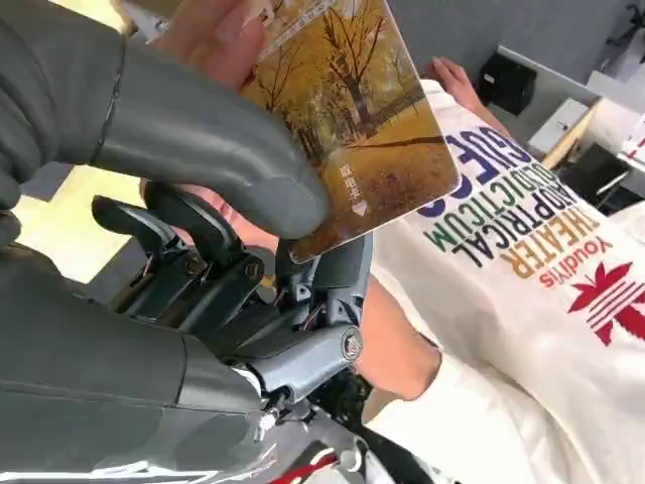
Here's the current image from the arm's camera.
### Is it the case that the surface at 601,114 is closer to the camera than the surface at 369,442?
A. No
B. Yes
A. No

### Along the viewing direction, how far away is the surface at 83,201?
A. 7.5ft
B. 3.6ft
C. 0.8ft
D. 1.8ft
D. 1.8ft

### For this image, determine the depth of the surface at 563,117.
A. 8.4ft
B. 5.6ft
A. 8.4ft

### How much distance lies between the surface at 83,201 and the surface at 601,114, point to point?
A. 9.6ft
B. 16.8ft
C. 29.5ft
A. 9.6ft

### Tell me which of the surface at 337,433 and the surface at 603,105 sits nearer to the lens.
A. the surface at 603,105
B. the surface at 337,433
B. the surface at 337,433

### So how far is the surface at 337,433 from the surface at 603,105?
A. 15.1ft
B. 7.8ft
C. 4.0ft
D. 29.2ft
B. 7.8ft

